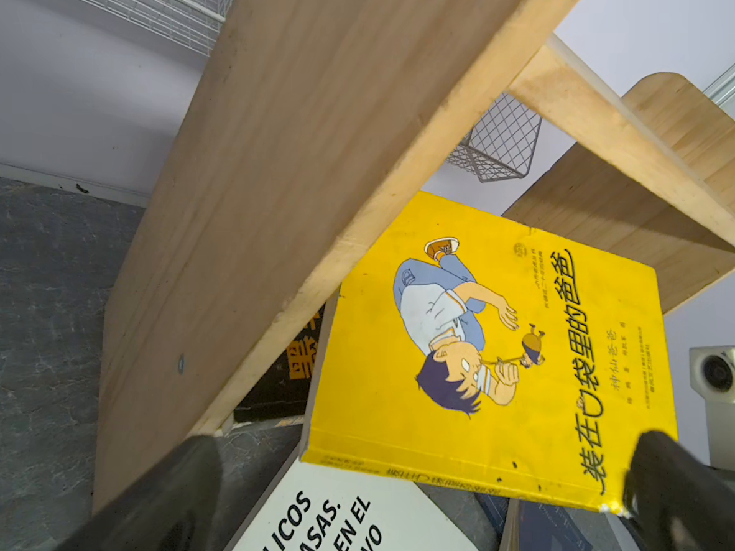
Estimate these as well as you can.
Input: Which way could the yellow book at (491, 380) slide in the image and risk hitting the thick white book at (342, 533), left or right?
Output: left
Input: Cutting a strip off one side of this photo to lose the yellow book at (491, 380) but keep the thick white book at (342, 533), which side should I cut, left or right?
Output: right
Input: Which has less clearance from the photo's bottom edge, the yellow book at (491, 380) or the thick white book at (342, 533)?
Output: the thick white book
Input: Which of the thick white book at (342, 533) or the yellow book at (491, 380) would a wiper moving downward from the image's top border reach sooner?
Output: the yellow book
